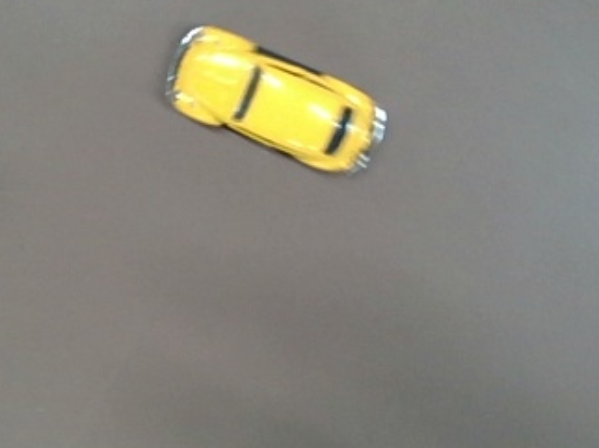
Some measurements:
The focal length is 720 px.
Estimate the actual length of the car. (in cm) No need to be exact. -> About 11 cm.
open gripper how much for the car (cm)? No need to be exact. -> About 4 cm.
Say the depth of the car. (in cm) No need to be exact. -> About 35 cm.
